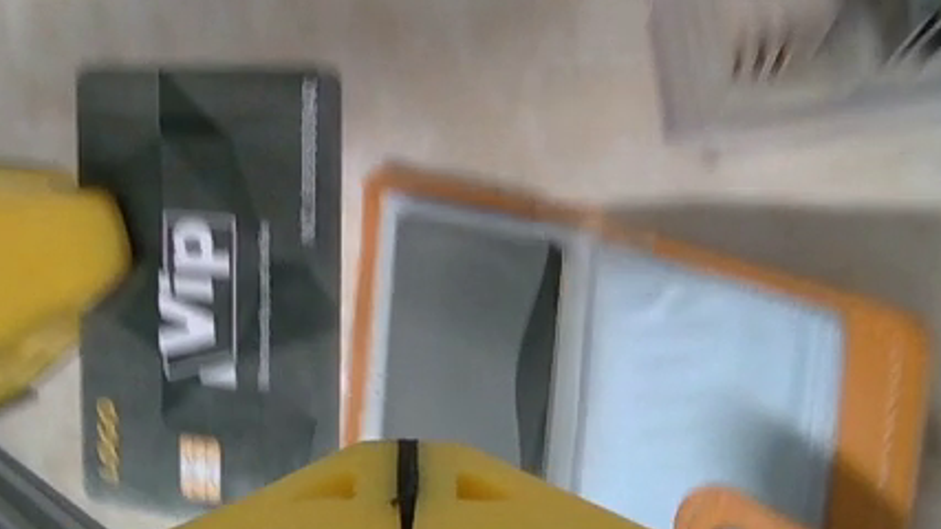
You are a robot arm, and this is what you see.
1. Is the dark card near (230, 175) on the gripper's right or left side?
Left.
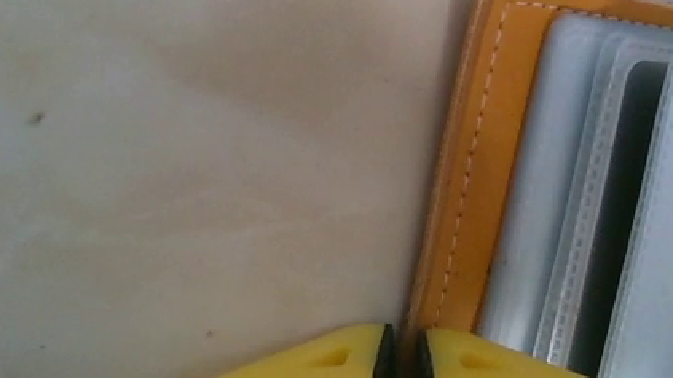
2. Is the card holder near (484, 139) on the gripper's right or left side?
Right.
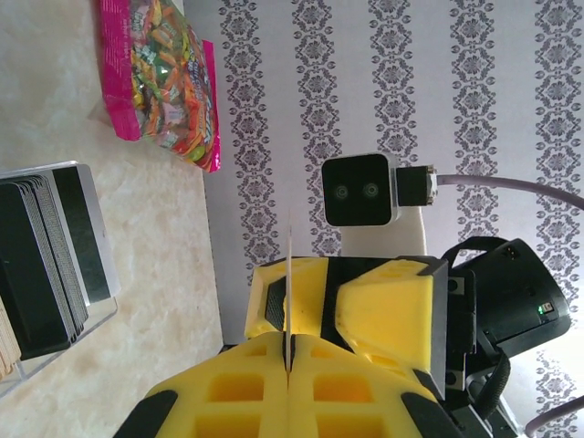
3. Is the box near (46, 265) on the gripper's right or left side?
Left.
